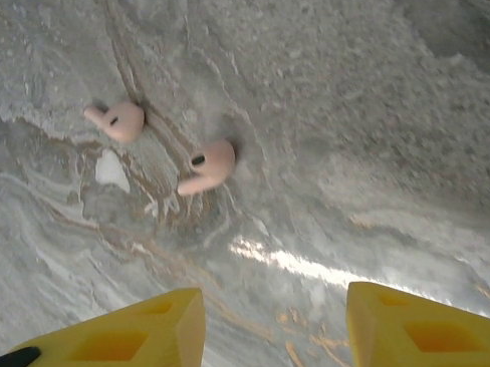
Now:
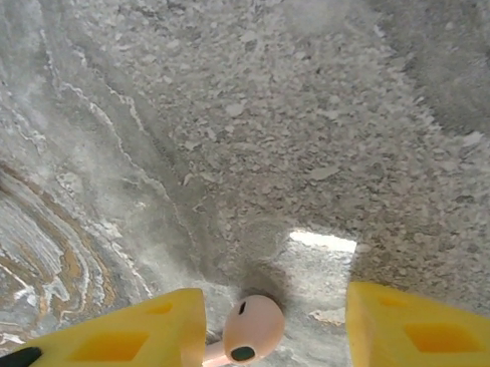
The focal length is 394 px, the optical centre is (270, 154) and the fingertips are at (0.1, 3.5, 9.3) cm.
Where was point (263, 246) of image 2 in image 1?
[313, 157]
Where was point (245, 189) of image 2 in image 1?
[301, 111]
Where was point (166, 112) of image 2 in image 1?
[252, 60]
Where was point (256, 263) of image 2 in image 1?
[308, 172]
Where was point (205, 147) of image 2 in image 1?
[276, 83]
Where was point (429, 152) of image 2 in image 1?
[426, 73]
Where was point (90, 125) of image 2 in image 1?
[206, 74]
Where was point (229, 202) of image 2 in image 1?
[290, 122]
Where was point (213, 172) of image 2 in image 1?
[280, 101]
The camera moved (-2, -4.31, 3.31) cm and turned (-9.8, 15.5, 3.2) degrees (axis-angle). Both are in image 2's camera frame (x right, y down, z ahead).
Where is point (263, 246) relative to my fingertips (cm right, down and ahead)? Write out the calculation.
Match in image 1: (313, 157)
Lens distortion: small
With the camera's turn undone = (313, 157) rotated by (9.8, -15.5, -3.2) degrees = (203, 89)
Disparity in y = 89 - 246 = -157 px
Pixels from centre = 89 - 154 = -65 px
Depth = (focal length * move down - pixels from centre * move ahead) / disparity = (394 * (-4.31) - (-65) * 3.31) / (-157) = (-1698.14 - (-215.15)) / (-157) = -1482.99 / (-157) = 9.4 cm
Right of the camera = (x - centre x) * depth / focal length = (263 - 270) * 9.4 / 394 = -0.2 cm
Down from the camera = (y - centre y) * depth / focal length = (246 - 154) * 9.4 / 394 = 2.2 cm
Offset = (right, down, depth) - fingertips = (-0.2, 2.2, 9.4) - (0.1, 3.5, 9.3) = (-0.3, -1.3, 0.1) cm
Between the fingers? maybe
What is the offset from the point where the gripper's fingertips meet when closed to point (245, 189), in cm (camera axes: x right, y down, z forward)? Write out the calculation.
Match in image 1: (301, 111)
Lens distortion: small
With the camera's turn undone = (301, 111) rotated by (9.8, -15.5, -3.2) degrees = (188, 40)
Disparity in y = 40 - 189 = -149 px
Pixels from centre = 40 - 154 = -114 px
Depth = (focal length * move down - pixels from centre * move ahead) / disparity = (394 * (-4.31) - (-114) * 3.31) / (-149) = (-1698.14 - (-377.34)) / (-149) = -1320.8 / (-149) = 8.9 cm
Right of the camera = (x - centre x) * depth / focal length = (245 - 270) * 8.9 / 394 = -0.6 cm
Down from the camera = (y - centre y) * depth / focal length = (189 - 154) * 8.9 / 394 = 0.8 cm
Offset = (right, down, depth) - fingertips = (-0.6, 0.8, 8.9) - (0.1, 3.5, 9.3) = (-0.7, -2.7, -0.4) cm
Between the fingers? no
